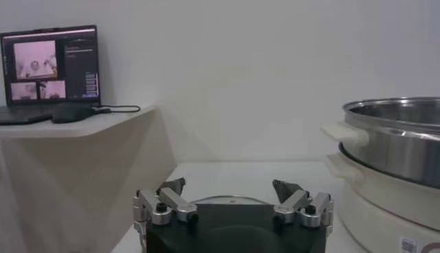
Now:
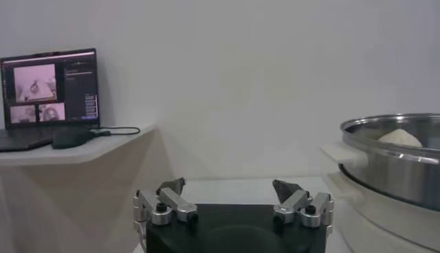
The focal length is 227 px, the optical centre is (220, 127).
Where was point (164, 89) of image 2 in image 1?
[166, 69]
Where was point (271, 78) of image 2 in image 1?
[274, 59]
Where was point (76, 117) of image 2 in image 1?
[77, 95]
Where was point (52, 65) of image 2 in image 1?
[52, 42]
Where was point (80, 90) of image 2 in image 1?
[81, 68]
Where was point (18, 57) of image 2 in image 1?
[18, 32]
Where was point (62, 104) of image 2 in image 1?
[62, 82]
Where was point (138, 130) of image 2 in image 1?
[138, 109]
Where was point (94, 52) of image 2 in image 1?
[95, 29]
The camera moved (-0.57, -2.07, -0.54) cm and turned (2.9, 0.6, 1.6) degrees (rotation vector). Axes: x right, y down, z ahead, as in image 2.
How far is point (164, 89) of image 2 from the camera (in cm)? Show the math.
Match in image 1: (166, 69)
Lens distortion: small
Without the rotation = (166, 69) rotated by (-2.9, -0.6, -1.6) degrees = (163, 83)
Parallax in y = 83 - 89 = -6 px, too small to triangulate
Depth by eye ≈ 74.2 cm
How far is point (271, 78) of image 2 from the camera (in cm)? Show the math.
Match in image 1: (274, 59)
Lens distortion: small
Without the rotation = (274, 59) rotated by (-2.9, -0.6, -1.6) degrees = (269, 70)
Parallax in y = 70 - 78 = -8 px, too small to triangulate
Depth by eye ≈ 70.1 cm
